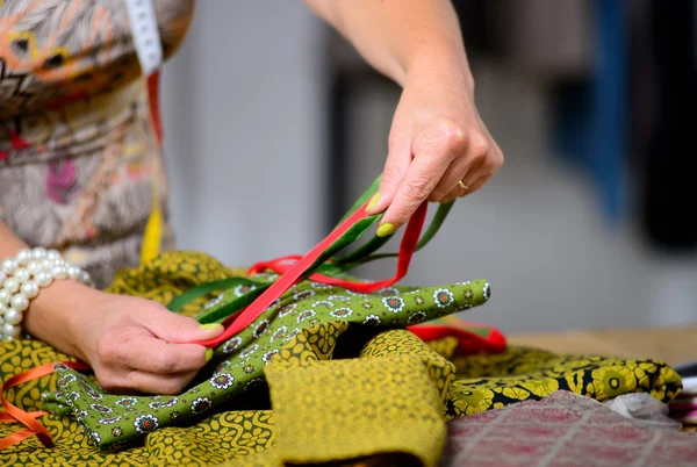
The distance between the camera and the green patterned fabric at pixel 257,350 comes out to 96.8cm.
